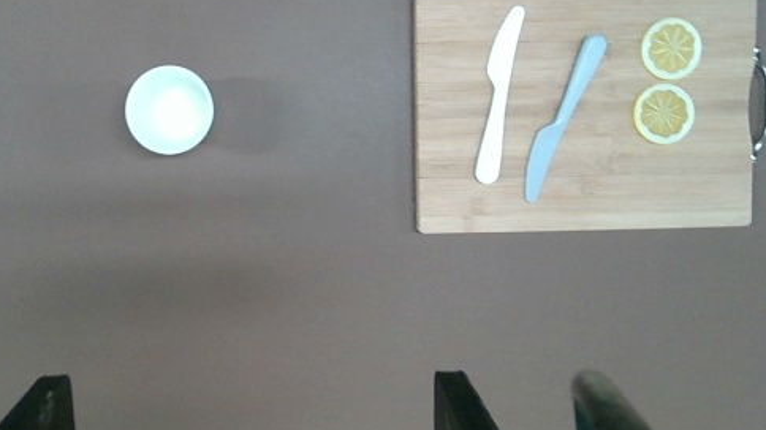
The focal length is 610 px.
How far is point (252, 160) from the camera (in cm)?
61.7
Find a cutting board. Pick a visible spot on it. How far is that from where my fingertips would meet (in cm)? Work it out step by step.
Where the fingertips would meet: at (253, 381), depth ≈ 16.4 cm
Cutting board: at (611, 181), depth ≈ 60.8 cm
Forward = object depth − fingertip depth = 60.8 − 16.4 = 44.4 cm
Right of the fingertips ≈ 32.8 cm
Down from the fingertips ≈ -3.8 cm
Straight-line distance = √(forward² + right² + down²) = √(44.4² + 32.8² + (-3.8)²) = 55.3 cm
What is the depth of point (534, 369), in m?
0.628
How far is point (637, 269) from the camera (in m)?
0.620
